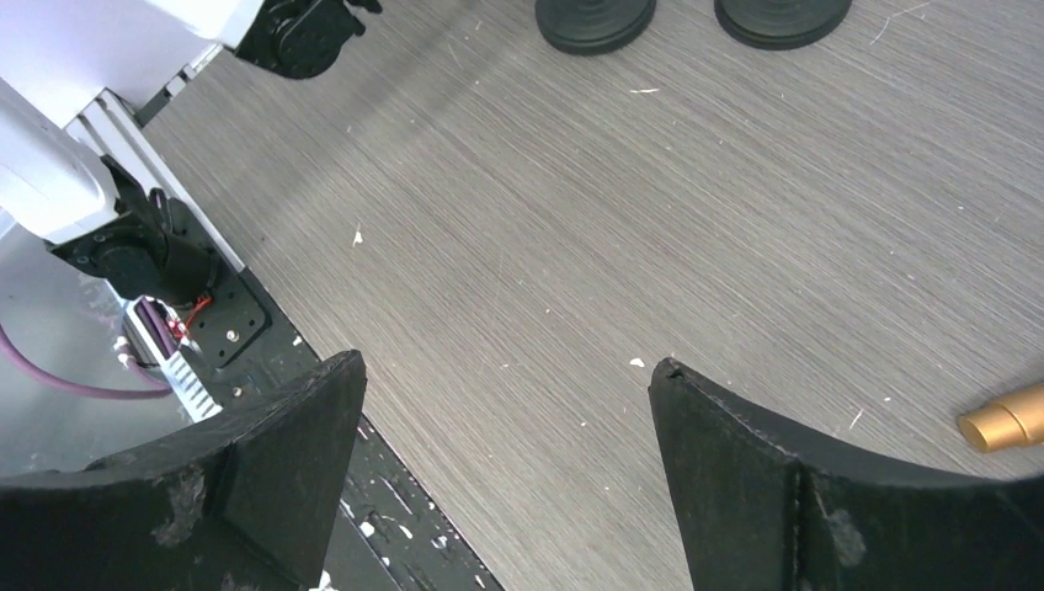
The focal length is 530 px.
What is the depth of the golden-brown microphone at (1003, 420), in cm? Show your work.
Physical span ≈ 3.1 cm
Opposite edges: (999, 396), (1008, 447)
Span in the image = √((1008 − 999)² + (447 − 396)²) = 52 px
Depth = focal length × physical span / span in the image = 530 × 3.1 / 52 = 31.6 cm
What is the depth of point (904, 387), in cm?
36.3
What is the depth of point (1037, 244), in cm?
36.5
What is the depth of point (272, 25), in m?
0.341
